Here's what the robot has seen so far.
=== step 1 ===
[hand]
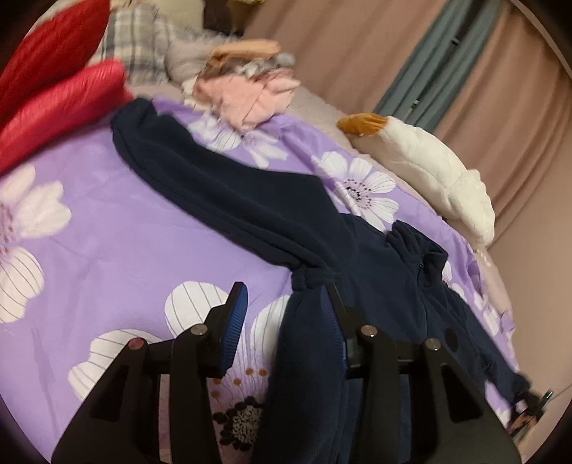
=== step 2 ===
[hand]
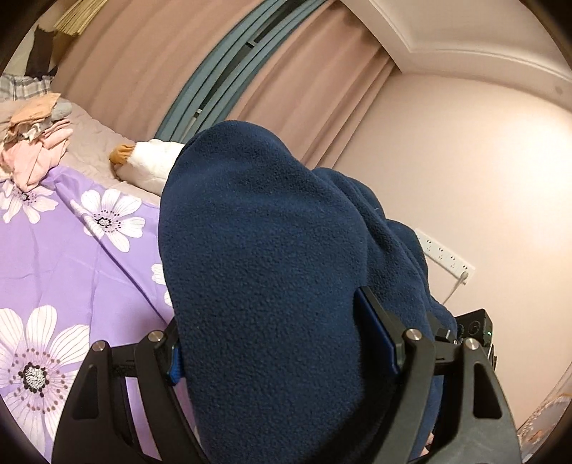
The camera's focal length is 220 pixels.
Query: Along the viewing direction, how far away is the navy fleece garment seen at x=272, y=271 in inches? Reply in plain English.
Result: Close to 3.2 inches.
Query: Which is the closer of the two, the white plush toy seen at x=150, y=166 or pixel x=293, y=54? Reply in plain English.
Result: It's the white plush toy seen at x=150, y=166.
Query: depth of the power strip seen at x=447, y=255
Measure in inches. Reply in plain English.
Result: It's about 31.1 inches away.
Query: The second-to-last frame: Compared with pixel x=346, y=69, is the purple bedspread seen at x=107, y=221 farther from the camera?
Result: no
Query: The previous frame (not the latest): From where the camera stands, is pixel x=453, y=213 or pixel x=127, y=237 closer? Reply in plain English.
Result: Pixel x=127, y=237 sits closer.
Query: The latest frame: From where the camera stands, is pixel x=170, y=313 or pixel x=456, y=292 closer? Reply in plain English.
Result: That would be pixel x=170, y=313.
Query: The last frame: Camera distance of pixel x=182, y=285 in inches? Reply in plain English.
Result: That's 3.1 inches.
